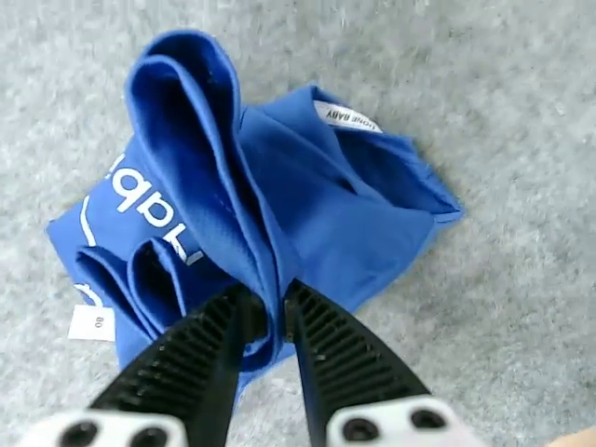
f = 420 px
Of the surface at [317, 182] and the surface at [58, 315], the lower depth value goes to the surface at [317, 182].
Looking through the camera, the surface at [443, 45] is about 214 millimetres away.
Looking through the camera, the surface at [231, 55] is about 220 millimetres away.
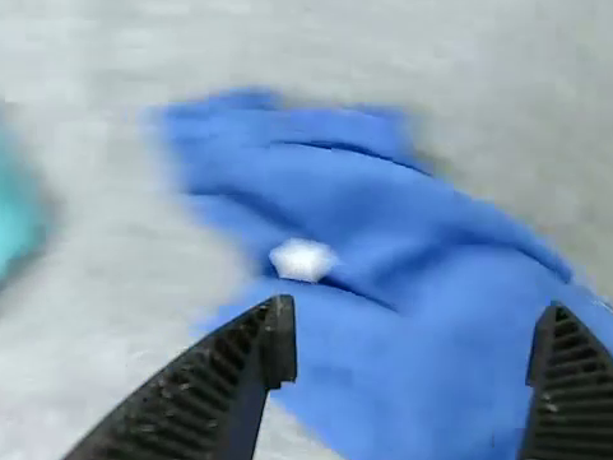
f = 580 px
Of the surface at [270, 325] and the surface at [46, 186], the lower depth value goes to the surface at [270, 325].
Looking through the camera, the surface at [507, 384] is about 288 millimetres away.
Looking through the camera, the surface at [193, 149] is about 300 millimetres away.
